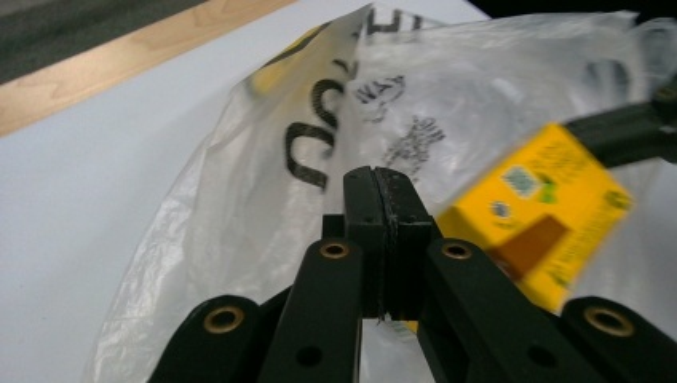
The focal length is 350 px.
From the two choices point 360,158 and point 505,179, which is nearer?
point 505,179

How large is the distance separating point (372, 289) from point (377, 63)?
215mm

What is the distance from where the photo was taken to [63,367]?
15.1cm

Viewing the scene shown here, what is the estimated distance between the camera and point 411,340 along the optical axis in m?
0.185

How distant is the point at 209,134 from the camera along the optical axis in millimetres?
214

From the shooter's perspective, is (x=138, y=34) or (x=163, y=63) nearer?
(x=163, y=63)

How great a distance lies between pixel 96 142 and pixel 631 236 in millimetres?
362

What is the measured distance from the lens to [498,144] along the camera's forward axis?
24.5 centimetres

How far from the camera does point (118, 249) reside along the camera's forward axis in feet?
0.580

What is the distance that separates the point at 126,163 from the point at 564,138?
8.53 inches

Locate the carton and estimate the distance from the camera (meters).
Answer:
(545, 198), 0.109 meters

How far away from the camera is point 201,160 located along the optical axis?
201mm

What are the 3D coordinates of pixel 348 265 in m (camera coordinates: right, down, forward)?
(0.002, 0.015, 0.069)

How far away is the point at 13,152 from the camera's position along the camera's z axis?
188 mm

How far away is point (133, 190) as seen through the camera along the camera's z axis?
19.2 cm

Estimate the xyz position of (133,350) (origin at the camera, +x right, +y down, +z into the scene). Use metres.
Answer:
(-0.095, 0.073, 0.158)

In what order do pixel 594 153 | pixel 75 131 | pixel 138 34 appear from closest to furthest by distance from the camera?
pixel 594 153 → pixel 75 131 → pixel 138 34

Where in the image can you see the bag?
(264,168)

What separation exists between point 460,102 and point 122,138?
0.749 feet
